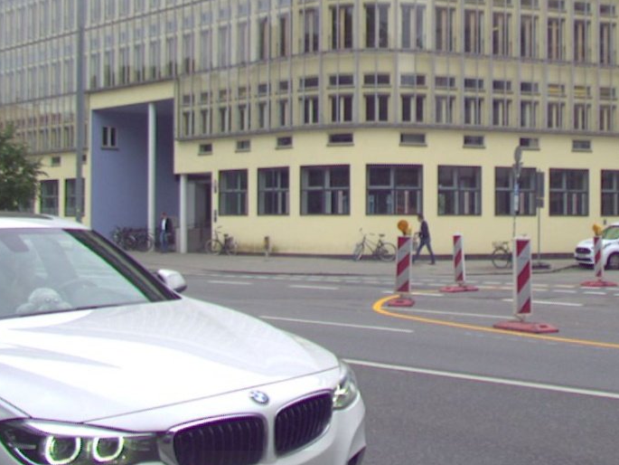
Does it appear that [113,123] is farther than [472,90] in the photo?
Yes

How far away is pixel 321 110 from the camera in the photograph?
1570 inches

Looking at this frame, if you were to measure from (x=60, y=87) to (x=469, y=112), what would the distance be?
71.7ft

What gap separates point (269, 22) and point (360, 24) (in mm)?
4222

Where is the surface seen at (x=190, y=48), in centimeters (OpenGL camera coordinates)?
(-524, 798, -4043)

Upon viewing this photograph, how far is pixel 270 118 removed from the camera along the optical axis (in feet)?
121

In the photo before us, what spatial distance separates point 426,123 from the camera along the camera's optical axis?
3451 centimetres

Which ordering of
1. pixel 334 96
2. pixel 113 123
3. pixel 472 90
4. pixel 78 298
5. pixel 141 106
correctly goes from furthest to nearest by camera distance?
pixel 113 123, pixel 141 106, pixel 472 90, pixel 334 96, pixel 78 298

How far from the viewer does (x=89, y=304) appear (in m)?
5.18

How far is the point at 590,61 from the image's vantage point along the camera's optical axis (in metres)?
36.5

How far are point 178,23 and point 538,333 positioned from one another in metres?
32.3

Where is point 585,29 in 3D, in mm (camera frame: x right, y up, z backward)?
(11389, 8104, -36174)

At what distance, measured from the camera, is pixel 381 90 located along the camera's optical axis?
3423 centimetres

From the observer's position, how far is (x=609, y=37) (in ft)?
123

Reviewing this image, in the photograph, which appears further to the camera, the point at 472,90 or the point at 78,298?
the point at 472,90

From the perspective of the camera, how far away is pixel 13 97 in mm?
51866

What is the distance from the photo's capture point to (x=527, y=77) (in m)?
35.7

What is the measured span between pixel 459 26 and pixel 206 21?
12.1 metres

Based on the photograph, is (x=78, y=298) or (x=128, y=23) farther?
(x=128, y=23)

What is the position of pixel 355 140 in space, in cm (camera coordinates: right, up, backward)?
(182, 342, -3446)

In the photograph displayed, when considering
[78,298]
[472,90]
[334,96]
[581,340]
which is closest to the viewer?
[78,298]

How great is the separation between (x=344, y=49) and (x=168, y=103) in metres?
10.8

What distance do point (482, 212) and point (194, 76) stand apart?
14054 millimetres
